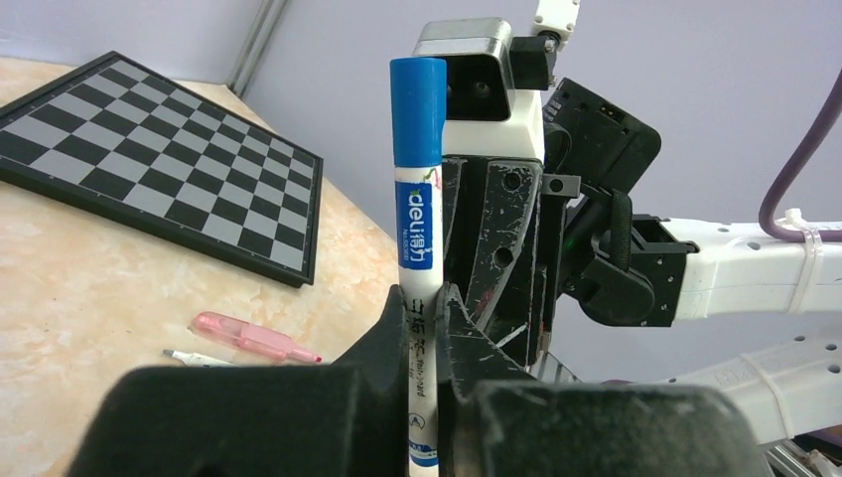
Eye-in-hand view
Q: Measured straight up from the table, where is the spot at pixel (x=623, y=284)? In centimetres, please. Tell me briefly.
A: It's 26.0cm up.
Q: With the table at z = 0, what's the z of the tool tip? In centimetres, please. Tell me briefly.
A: The tips are 24.4cm up.
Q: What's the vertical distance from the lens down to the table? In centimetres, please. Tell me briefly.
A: The camera is at 31.9cm.
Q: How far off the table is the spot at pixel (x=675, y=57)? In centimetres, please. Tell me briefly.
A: It's 44.8cm up.
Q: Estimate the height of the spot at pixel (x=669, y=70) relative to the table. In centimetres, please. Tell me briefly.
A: Its height is 43.2cm.
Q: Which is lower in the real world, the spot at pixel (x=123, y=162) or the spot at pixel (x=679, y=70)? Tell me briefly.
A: The spot at pixel (x=123, y=162) is lower.
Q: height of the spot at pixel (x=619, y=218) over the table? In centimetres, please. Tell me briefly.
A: Its height is 28.8cm.
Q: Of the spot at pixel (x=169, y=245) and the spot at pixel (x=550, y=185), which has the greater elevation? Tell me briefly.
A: The spot at pixel (x=550, y=185) is higher.
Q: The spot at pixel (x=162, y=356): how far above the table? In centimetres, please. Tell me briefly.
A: Its height is 0.0cm.
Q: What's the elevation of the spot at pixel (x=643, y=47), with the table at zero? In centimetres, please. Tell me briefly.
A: Its height is 43.4cm.
